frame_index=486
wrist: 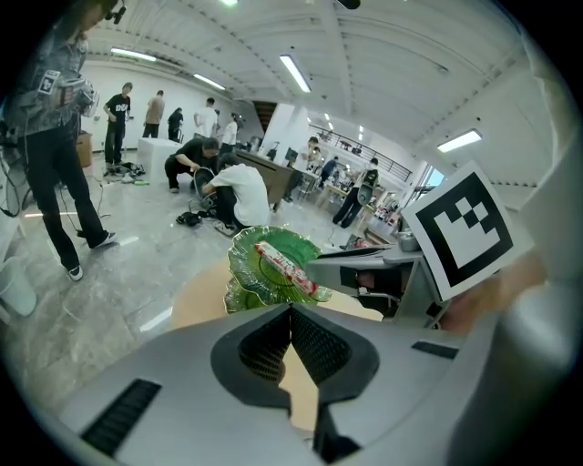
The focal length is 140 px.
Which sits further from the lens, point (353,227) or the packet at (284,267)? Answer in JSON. {"estimate": "point (353,227)"}
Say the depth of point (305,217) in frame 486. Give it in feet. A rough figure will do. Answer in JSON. {"estimate_ft": 9}
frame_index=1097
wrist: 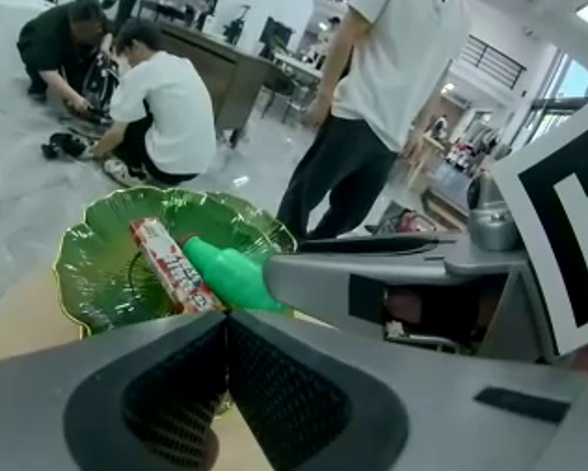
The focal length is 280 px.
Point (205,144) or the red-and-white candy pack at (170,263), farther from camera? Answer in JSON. {"estimate": "point (205,144)"}
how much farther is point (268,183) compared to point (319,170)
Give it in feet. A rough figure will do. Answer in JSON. {"estimate_ft": 3}
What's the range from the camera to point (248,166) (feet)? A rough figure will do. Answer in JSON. {"estimate_ft": 7}
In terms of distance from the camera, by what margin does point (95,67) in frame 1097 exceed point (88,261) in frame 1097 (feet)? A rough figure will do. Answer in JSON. {"estimate_ft": 4}
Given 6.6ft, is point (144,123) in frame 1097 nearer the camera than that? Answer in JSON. {"estimate": true}
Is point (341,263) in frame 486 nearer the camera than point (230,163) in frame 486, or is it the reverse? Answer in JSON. {"estimate": "point (341,263) in frame 486"}
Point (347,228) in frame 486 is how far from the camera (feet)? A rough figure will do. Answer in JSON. {"estimate_ft": 10}
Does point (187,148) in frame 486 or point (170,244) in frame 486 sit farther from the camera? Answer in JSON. {"estimate": "point (187,148) in frame 486"}
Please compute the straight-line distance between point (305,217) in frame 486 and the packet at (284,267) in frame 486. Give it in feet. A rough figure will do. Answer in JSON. {"estimate_ft": 8}
